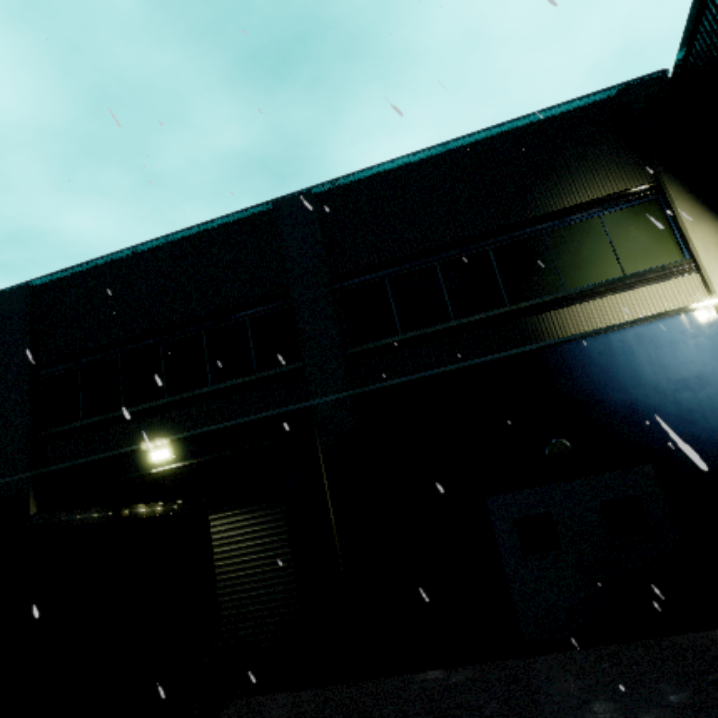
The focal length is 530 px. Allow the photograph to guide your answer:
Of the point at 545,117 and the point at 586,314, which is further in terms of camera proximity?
the point at 545,117

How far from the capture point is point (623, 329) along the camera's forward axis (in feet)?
34.7

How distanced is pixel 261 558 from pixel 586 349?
7.86 meters

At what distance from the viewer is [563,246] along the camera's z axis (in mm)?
11257

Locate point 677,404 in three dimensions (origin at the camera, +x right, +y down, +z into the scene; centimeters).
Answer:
(578, 78, 1014)

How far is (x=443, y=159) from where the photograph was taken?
12088 millimetres

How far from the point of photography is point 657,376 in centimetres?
1030

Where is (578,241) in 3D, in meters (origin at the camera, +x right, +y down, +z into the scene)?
(4.56, -2.51, 11.22)

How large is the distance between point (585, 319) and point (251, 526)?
26.6 ft

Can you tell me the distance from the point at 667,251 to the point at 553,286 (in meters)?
2.24

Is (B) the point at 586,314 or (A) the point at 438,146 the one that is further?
(A) the point at 438,146

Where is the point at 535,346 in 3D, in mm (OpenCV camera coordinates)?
(3418, -299, 10608)

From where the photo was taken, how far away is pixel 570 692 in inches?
310

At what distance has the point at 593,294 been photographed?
35.5 ft

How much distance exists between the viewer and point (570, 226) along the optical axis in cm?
1131

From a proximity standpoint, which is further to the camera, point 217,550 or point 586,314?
point 217,550

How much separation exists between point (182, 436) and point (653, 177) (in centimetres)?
1135

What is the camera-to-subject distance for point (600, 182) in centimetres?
1123

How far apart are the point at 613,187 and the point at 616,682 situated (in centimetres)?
882

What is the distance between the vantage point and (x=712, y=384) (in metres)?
10.1

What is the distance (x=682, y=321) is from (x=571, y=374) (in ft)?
7.36
